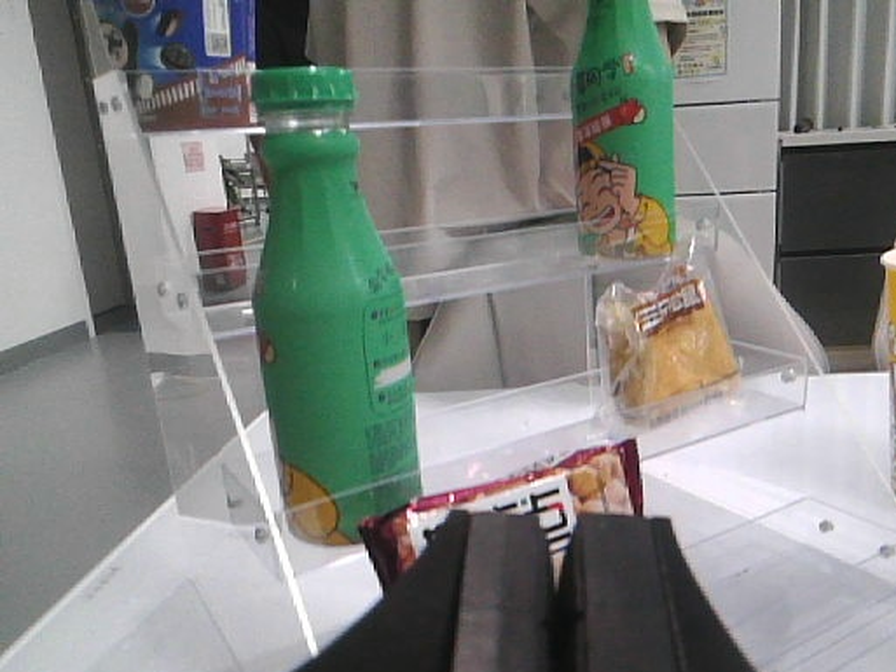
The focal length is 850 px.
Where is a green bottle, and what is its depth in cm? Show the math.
Position in the image: (334, 316)
Edges: (302, 66), (356, 542)
Size in the image = sqrt((356 - 302)^2 + (542 - 66)^2) = 479 px
True size: about 20.1 cm
Distance = focal length * true size / size in the image = 850 * 20.1 / 479 = 35.7 cm
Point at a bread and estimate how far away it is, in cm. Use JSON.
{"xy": [662, 341], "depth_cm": 49.5}
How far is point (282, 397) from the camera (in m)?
0.374
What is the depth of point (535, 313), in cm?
102.3
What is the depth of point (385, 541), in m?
0.353
